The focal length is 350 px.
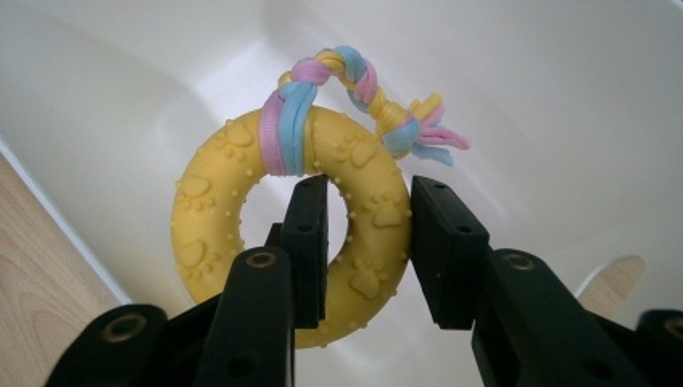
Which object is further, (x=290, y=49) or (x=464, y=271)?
(x=290, y=49)

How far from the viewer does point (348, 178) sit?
9.4 centimetres

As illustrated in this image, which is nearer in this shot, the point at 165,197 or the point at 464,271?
the point at 464,271

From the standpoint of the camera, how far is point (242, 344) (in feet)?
0.16

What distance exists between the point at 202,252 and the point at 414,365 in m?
0.18

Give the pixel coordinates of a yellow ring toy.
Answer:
[379,237]

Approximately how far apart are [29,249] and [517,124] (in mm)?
306

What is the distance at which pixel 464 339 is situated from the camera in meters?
0.23

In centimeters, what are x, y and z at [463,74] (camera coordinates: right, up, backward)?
(7.2, 6.9, -20.4)

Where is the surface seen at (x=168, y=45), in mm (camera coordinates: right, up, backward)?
(-107, 92, -216)

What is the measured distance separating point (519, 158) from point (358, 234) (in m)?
0.17

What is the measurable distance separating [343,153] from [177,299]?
7.02 inches

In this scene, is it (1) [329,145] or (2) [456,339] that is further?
(2) [456,339]

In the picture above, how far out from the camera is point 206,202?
9.3 cm

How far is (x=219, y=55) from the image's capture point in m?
0.25

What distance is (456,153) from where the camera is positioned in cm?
24.6

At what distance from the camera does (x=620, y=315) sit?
23.9 cm

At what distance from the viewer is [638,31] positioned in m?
0.13
